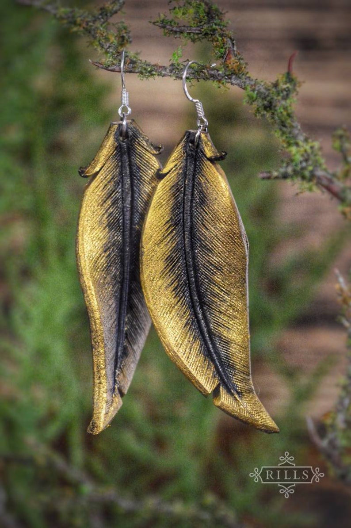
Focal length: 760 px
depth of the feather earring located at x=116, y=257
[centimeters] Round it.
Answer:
About 20 cm
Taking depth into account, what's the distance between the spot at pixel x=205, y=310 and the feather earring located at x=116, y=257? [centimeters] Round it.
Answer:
About 3 cm
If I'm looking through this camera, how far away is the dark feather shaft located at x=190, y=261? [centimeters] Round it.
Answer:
About 20 cm
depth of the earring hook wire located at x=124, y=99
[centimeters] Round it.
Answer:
About 20 cm
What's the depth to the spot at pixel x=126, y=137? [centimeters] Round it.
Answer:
About 20 cm
